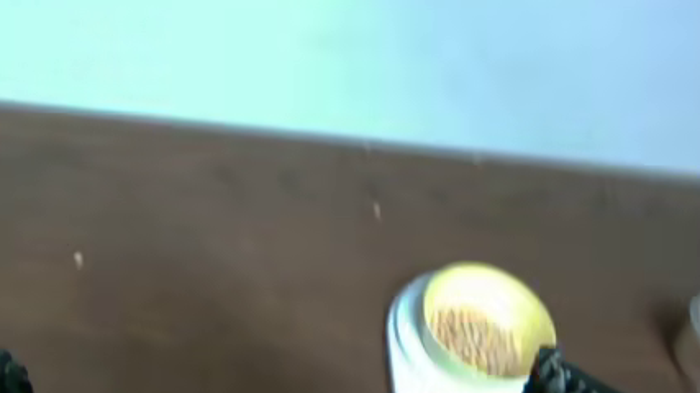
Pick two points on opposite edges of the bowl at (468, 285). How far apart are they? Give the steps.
True size ≈ 11.5 cm
Edges: (423, 322), (553, 322)
Size in pixels = 553 − 423 = 130 px
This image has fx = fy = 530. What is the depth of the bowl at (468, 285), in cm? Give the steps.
Depth = focal length × true size / size in pixels = 530 × 11.5 / 130 = 46.9 cm
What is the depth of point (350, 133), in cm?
77.1
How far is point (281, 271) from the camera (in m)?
0.590
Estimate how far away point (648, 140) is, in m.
0.769
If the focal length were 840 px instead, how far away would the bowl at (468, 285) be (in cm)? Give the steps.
Depth = focal length × true size / size in pixels = 840 × 11.5 / 130 = 74.3 cm
